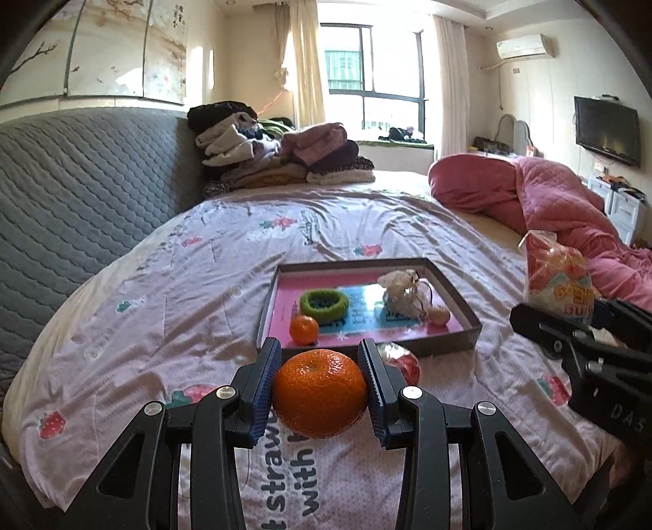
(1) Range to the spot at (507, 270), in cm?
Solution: 45 centimetres, roughly.
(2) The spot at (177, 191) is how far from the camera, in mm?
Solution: 1017 millimetres or so.
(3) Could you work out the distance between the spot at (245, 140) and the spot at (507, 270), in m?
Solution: Around 1.36 metres, point to point.
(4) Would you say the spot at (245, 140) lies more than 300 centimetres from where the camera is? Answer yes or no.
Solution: no
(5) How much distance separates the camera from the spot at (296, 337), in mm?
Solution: The camera is 318 millimetres from the spot at (296, 337).
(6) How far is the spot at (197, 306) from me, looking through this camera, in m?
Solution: 0.40 metres or so.
